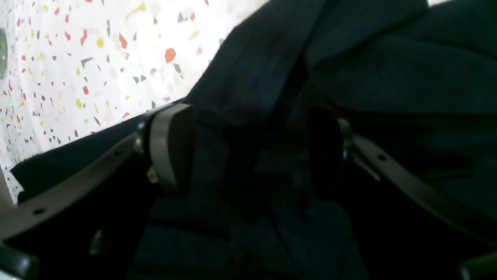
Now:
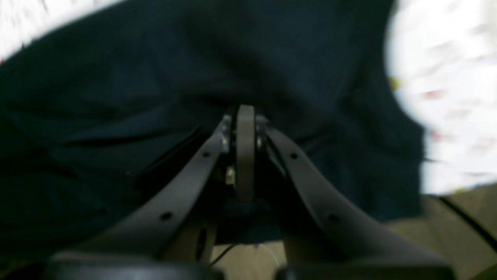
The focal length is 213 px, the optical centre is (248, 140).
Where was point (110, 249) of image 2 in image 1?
on the gripper
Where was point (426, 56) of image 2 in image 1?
out of view
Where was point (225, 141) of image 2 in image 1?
on the gripper
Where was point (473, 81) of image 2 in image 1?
out of view
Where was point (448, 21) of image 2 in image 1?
out of view
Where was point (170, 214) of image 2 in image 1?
on the gripper
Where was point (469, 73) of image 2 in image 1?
out of view
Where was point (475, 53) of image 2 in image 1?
out of view
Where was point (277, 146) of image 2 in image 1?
on the gripper
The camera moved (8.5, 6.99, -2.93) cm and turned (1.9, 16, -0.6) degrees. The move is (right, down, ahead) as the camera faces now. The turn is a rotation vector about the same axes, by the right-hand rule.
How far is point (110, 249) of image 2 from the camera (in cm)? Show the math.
Match in image 1: it moves with the camera, so can't triangulate
Depth ~ 4.6 cm
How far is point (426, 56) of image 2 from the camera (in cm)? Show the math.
Match in image 1: out of view, so can't triangulate
Depth ~ 15.7 cm
